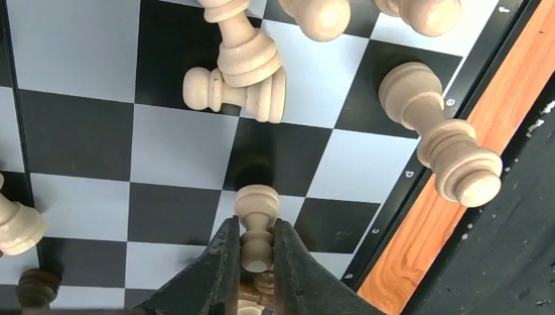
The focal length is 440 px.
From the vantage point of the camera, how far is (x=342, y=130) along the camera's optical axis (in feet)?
0.478

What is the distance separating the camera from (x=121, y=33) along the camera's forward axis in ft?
0.375

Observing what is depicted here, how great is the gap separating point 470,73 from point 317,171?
58mm

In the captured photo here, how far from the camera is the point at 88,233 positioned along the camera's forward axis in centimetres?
16.0

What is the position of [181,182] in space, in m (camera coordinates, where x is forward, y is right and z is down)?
(0.150, -0.033, 0.009)

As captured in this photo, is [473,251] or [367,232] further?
[473,251]

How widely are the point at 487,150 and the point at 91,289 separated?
0.161m

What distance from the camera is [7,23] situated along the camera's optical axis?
0.108m

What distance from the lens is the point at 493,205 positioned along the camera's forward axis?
0.211 meters

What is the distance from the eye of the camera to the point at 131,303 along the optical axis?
192 mm

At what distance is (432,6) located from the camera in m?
0.094

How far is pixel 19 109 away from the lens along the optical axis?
0.405ft

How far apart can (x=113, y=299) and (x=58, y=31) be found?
0.406 feet

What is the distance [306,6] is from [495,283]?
0.230 meters

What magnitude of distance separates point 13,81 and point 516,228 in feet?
0.755

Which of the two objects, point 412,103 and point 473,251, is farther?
point 473,251

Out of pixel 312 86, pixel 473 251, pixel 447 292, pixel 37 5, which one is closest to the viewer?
pixel 37 5

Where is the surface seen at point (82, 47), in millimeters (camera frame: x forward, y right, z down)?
(115, -52, -29)

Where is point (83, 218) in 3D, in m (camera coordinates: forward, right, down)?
(0.154, -0.070, 0.022)

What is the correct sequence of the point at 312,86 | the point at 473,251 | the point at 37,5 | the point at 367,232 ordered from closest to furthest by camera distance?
1. the point at 37,5
2. the point at 312,86
3. the point at 367,232
4. the point at 473,251

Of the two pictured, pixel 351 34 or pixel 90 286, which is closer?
pixel 351 34

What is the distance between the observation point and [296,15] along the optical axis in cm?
9.8
